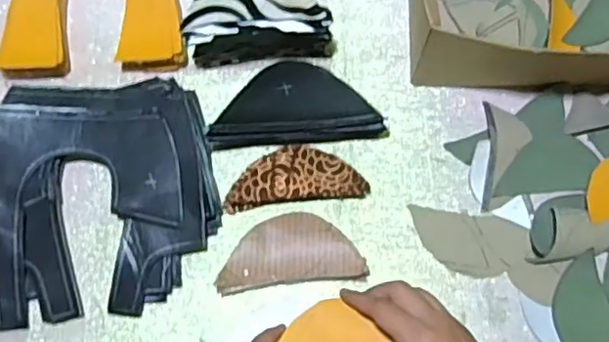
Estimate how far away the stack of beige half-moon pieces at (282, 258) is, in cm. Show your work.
Edge pixels: (215, 280), (366, 262)
True size ~ 12.7 cm
Size in pixels = sqrt((366 - 215)**2 + (280 - 262)**2) = 152 px
Focal length ~ 630 px
Distance from the camera = focal length * true size / size in pixels = 630 * 12.7 / 152 = 52.6 cm
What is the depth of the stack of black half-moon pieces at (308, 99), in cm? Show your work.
Edge pixels: (207, 131), (384, 119)
True size ~ 15.7 cm
Size in pixels = sqrt((384 - 207)**2 + (131 - 119)**2) = 177 px
Distance from the camera = focal length * true size / size in pixels = 630 * 15.7 / 177 = 55.9 cm
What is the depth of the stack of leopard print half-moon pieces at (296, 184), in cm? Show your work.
Edge pixels: (223, 200), (368, 183)
True size ~ 12.6 cm
Size in pixels = sqrt((368 - 223)**2 + (200 - 183)**2) = 146 px
Distance from the camera = focal length * true size / size in pixels = 630 * 12.6 / 146 = 54.4 cm
